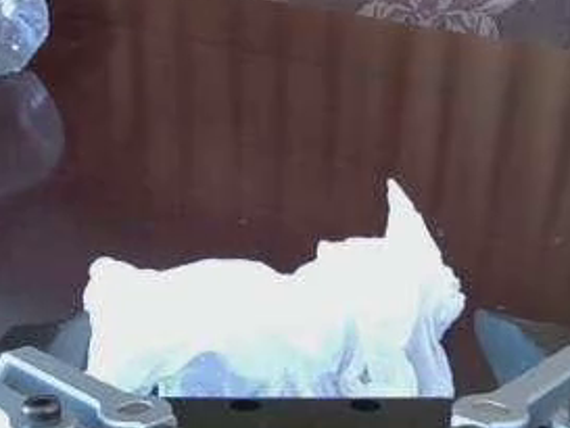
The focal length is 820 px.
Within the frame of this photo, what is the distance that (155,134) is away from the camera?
1.113 feet

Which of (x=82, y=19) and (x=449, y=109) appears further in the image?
(x=82, y=19)

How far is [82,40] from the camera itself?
428 millimetres

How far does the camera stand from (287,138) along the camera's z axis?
1.107 ft

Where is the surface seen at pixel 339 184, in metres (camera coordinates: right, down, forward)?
(0.020, -0.011, 0.309)

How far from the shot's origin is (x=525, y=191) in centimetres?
30.5

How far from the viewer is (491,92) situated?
1.233 feet

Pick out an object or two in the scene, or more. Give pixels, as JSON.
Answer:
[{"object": "scrap", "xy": [289, 318]}]

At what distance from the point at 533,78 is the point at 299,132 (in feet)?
0.412

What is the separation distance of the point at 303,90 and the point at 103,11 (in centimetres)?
15.9

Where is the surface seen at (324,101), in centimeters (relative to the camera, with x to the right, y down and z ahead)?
(1.8, -5.1, 36.7)

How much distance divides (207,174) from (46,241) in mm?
67

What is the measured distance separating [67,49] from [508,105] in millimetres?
223

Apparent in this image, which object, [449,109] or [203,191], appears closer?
[203,191]

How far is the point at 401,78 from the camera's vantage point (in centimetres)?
38.9

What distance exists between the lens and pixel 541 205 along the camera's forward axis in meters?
0.297

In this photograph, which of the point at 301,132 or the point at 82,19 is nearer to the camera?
the point at 301,132

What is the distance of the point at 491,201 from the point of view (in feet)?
0.982
